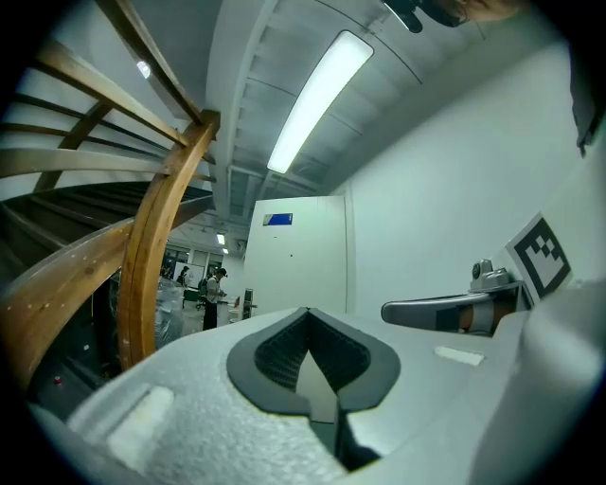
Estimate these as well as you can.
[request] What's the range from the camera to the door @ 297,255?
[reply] It's 1.096 m away.
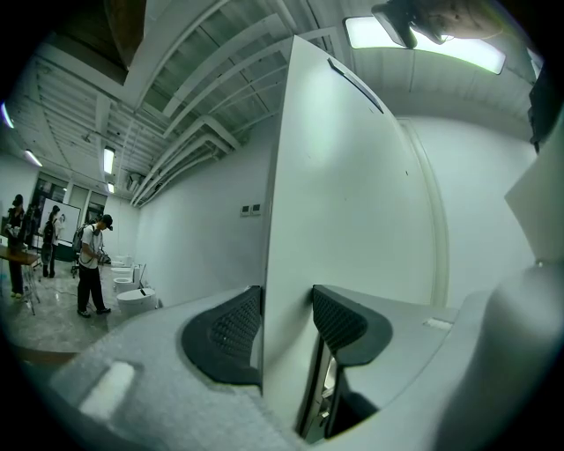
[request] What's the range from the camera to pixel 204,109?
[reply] It's 1.009 m away.
